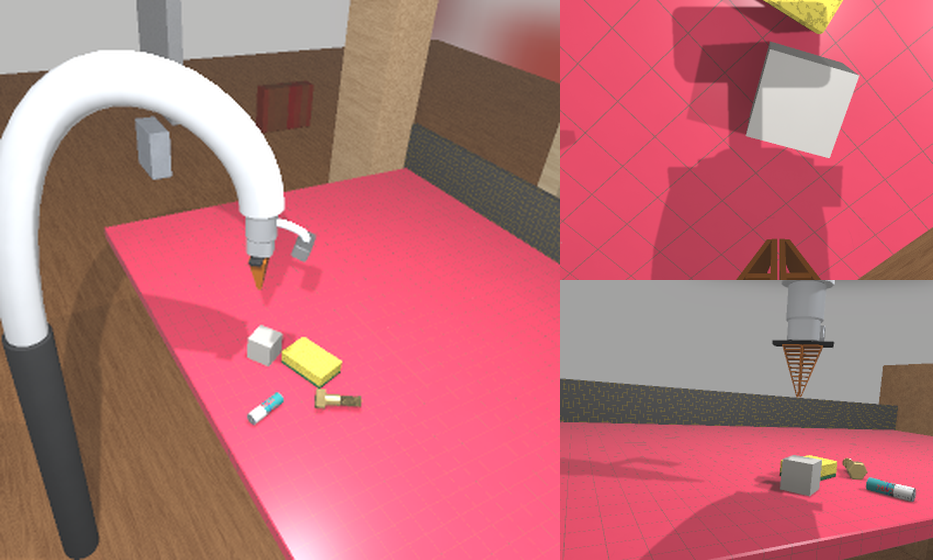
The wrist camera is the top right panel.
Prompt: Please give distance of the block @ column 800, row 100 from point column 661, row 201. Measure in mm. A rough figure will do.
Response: Around 136 millimeters.

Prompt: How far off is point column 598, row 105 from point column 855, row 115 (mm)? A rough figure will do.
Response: Around 169 millimeters.

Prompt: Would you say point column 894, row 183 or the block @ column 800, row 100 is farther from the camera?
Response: Point column 894, row 183.

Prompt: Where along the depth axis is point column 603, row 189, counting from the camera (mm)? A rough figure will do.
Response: Around 269 millimeters.

